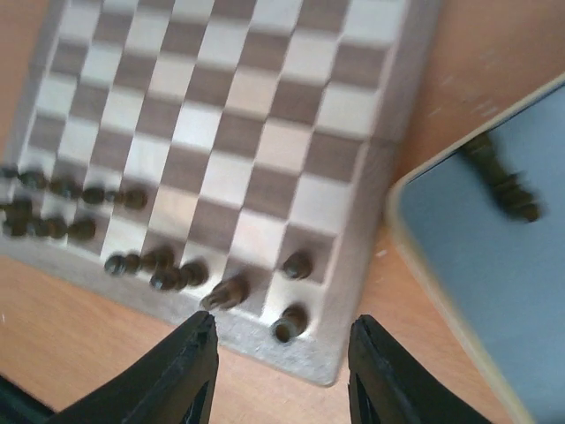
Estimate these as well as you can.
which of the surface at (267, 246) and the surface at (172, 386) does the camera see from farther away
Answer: surface at (267, 246)
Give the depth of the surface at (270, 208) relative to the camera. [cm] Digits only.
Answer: 21.1
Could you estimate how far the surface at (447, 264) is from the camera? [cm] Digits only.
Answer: 20.5
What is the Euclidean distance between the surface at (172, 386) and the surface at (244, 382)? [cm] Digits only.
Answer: 19.1
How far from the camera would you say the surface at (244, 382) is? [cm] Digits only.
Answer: 23.1
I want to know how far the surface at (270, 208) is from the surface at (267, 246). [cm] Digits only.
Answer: 2.3
